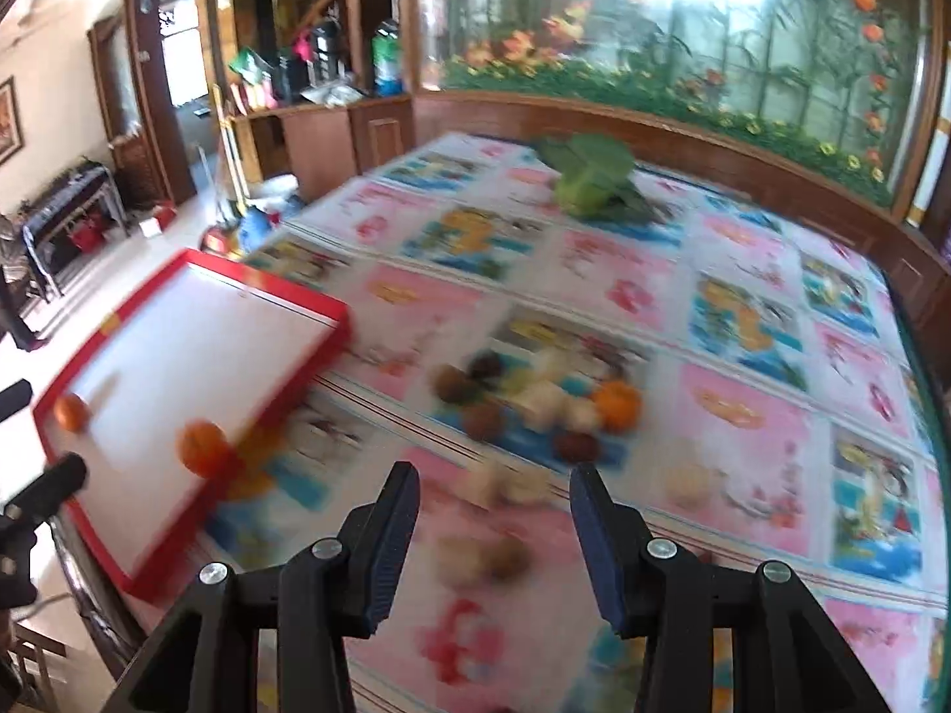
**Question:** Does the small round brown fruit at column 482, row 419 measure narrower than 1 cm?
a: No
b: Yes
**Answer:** a: No

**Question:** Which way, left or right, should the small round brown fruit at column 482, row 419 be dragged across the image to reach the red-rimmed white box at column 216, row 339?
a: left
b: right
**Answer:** a: left

